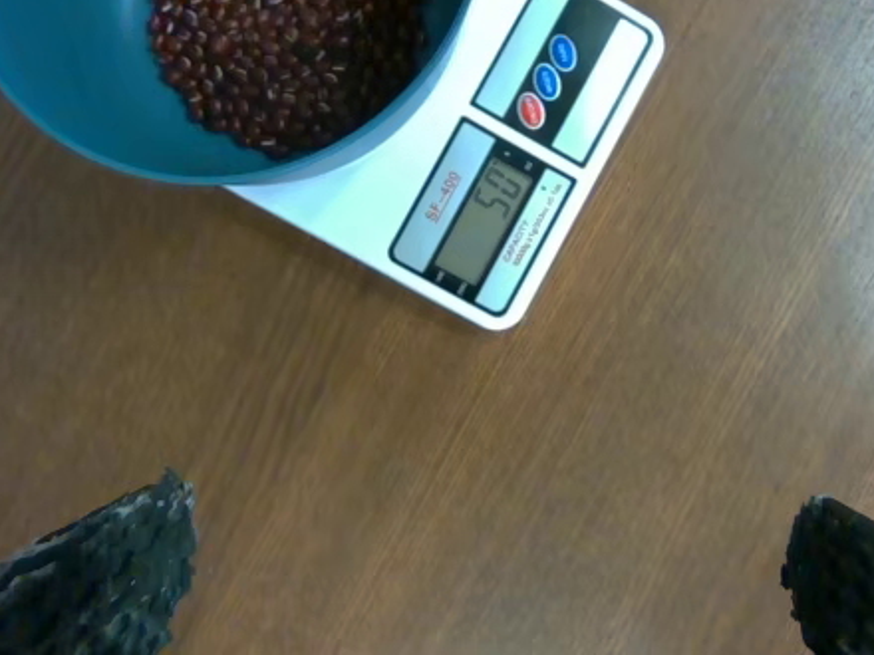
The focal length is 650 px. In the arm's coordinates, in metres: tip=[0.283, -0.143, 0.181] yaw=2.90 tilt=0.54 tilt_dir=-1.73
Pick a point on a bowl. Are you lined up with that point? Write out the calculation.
Bowl: pixel (52, 2)
Where the gripper would land: (520, 411)
Gap right in the picture ≈ -0.166 m
Gap up in the picture ≈ 0.148 m
Picture right, in the arm's axes = (cos(yaw), sin(yaw)) = (cos(2.90), sin(2.90)) = (-0.971, 0.239)
Picture up, in the arm's axes = (-sin(yaw), cos(yaw)) = (-0.239, -0.971)
Move = gap right × picture right + gap up × picture up = -0.166 × (-0.971, 0.239) + 0.148 × (-0.239, -0.971) = (0.126, -0.183) m
Target = tip + move = (0.283, -0.143) + (0.126, -0.183) = (0.409, -0.326) m
Length of the move = √(0.126² + (-0.183)²) = 0.222 m
Lined up (within 0.02 m)? 0.222 ≥ 0.02, so no
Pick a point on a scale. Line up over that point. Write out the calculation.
Scale: pixel (449, 209)
Where the gripper would land: (520, 411)
Gap right in the picture ≈ -0.031 m
Gap up in the picture ≈ 0.086 m
Picture right, in the arm's axes = (cos(yaw), sin(yaw)) = (cos(2.90), sin(2.90)) = (-0.971, 0.239)
Picture up, in the arm's axes = (-sin(yaw), cos(yaw)) = (-0.239, -0.971)
Move = gap right × picture right + gap up × picture up = -0.031 × (-0.971, 0.239) + 0.086 × (-0.239, -0.971) = (0.010, -0.091) m
Target = tip + move = (0.283, -0.143) + (0.010, -0.091) = (0.293, -0.234) m
Length of the move = √(0.010² + (-0.091)²) = 0.092 m
Lined up before moving (within 0.02 m)? 0.092 ≥ 0.02, so no
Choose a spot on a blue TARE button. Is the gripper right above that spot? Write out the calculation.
Blue TARE button: pixel (565, 56)
Where the gripper would land: (520, 411)
Gap right in the picture ≈ 0.018 m
Gap up in the picture ≈ 0.154 m
Picture right, in the arm's axes = (cos(yaw), sin(yaw)) = (cos(2.90), sin(2.90)) = (-0.971, 0.239)
Picture up, in the arm's axes = (-sin(yaw), cos(yaw)) = (-0.239, -0.971)
Move = gap right × picture right + gap up × picture up = 0.018 × (-0.971, 0.239) + 0.154 × (-0.239, -0.971) = (-0.054, -0.145) m
Target = tip + move = (0.283, -0.143) + (-0.054, -0.145) = (0.229, -0.288) m
Length of the move = √((-0.054)² + (-0.145)²) = 0.155 m
Lined up (within 0.02 m)? 0.155 ≥ 0.02, so no
